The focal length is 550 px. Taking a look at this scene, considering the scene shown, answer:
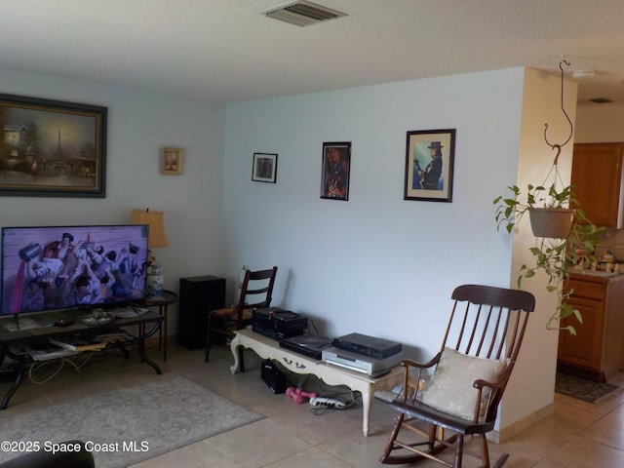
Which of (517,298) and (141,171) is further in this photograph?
(141,171)

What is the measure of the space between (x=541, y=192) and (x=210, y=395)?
8.76ft

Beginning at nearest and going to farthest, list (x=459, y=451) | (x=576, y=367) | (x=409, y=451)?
(x=459, y=451)
(x=409, y=451)
(x=576, y=367)

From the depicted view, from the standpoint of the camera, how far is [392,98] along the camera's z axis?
3.93m

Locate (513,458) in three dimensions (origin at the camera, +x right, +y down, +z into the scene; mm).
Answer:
(1171, 1308, 3191)

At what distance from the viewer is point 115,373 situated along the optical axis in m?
4.33

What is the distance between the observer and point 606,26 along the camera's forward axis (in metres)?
2.44

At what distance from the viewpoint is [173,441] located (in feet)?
10.6

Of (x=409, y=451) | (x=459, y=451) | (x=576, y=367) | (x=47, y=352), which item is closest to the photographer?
(x=459, y=451)

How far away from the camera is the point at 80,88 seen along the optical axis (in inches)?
174

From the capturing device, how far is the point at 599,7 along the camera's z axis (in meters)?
2.20

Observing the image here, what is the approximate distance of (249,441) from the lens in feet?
10.8

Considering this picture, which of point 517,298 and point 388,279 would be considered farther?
point 388,279

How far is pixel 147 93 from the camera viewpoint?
483cm

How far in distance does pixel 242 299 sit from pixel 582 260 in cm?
275

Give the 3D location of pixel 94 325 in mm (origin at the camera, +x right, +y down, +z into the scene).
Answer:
(-1588, 664, 3996)

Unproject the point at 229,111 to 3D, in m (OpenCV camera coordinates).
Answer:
(-0.81, -1.20, 5.39)

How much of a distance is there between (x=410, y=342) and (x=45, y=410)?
2.48 meters

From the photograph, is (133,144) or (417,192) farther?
(133,144)

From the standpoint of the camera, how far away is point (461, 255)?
357 centimetres

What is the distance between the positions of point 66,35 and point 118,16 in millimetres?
593

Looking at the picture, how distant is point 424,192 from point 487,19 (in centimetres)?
148

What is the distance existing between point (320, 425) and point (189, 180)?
271 cm
